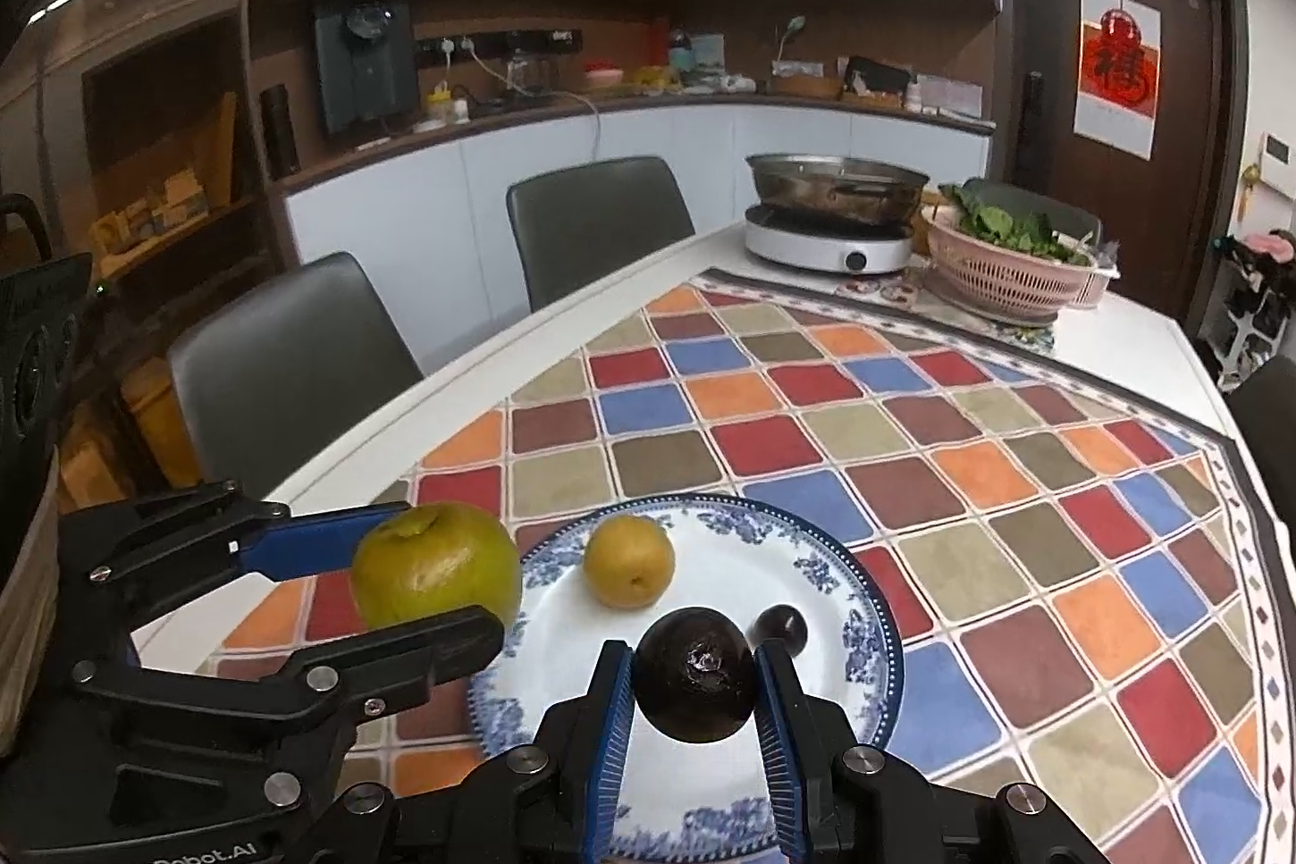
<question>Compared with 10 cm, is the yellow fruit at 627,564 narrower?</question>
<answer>yes</answer>
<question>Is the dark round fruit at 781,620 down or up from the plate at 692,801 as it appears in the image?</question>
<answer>up</answer>
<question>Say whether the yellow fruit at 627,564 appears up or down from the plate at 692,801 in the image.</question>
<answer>up</answer>
